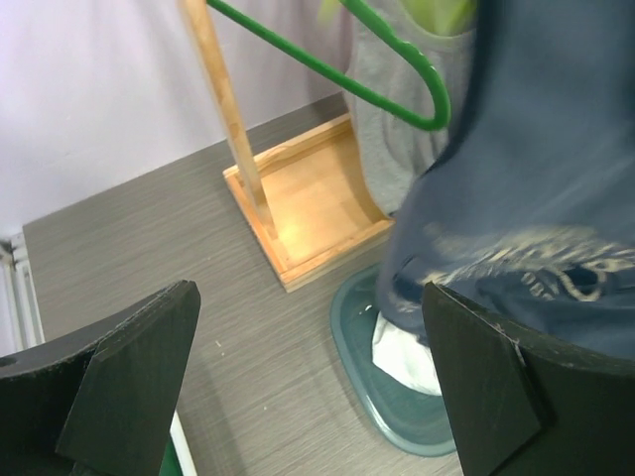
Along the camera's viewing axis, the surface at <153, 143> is 70 centimeters out.
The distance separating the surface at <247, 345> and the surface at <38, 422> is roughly 55 centimeters.
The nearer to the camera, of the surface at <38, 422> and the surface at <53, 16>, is the surface at <38, 422>.
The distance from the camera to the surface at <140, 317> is 10 centimeters.
